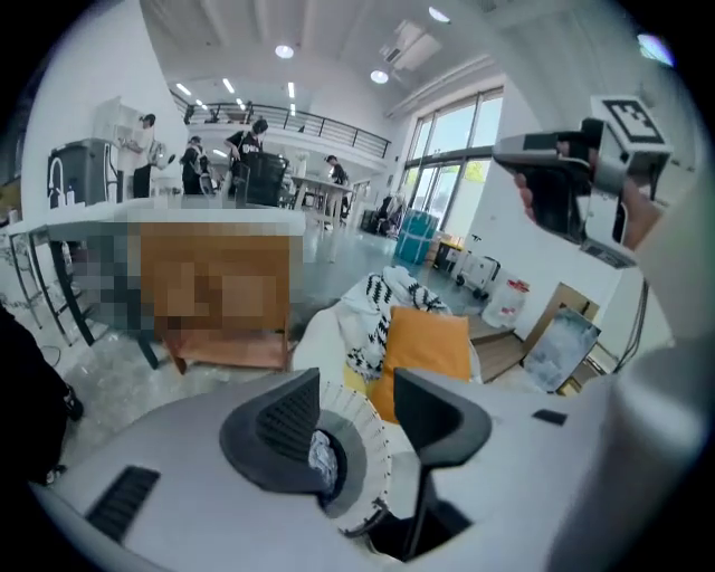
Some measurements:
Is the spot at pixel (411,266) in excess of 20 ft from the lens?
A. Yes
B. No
B
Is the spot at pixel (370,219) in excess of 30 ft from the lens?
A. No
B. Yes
A
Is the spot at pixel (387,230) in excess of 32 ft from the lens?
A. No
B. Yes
A
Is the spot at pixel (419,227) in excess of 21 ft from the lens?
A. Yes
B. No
B
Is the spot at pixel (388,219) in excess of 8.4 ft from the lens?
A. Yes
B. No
A
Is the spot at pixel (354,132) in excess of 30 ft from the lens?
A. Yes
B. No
B
